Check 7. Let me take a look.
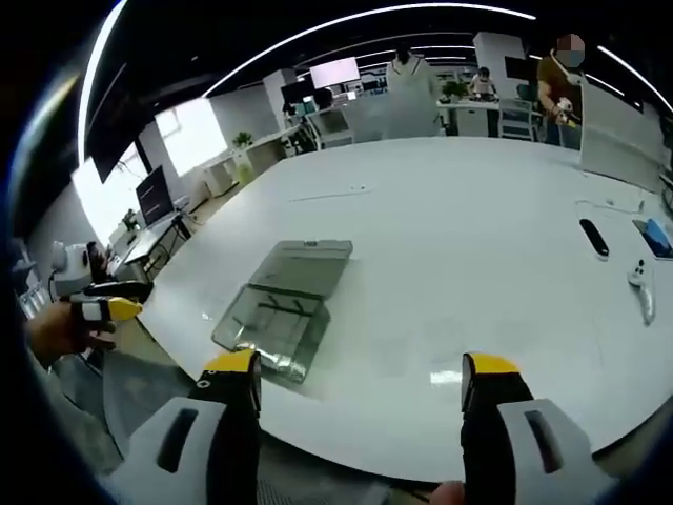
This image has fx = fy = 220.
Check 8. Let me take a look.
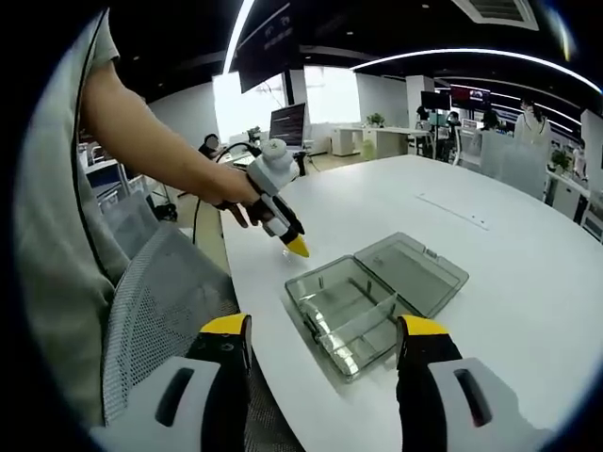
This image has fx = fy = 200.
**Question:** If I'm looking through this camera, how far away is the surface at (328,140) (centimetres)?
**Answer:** Around 479.5 centimetres.

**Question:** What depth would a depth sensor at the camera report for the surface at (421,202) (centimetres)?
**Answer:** Around 54.9 centimetres.

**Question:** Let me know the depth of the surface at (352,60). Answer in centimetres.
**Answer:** Around 375.8 centimetres.

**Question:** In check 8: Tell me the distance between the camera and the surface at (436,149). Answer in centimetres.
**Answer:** Around 349.8 centimetres.

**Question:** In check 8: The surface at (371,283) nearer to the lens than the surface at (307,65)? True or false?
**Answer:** True.

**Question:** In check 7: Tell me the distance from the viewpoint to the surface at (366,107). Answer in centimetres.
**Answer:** Around 105.4 centimetres.

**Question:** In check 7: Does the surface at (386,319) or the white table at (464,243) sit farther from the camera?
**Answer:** The white table at (464,243).

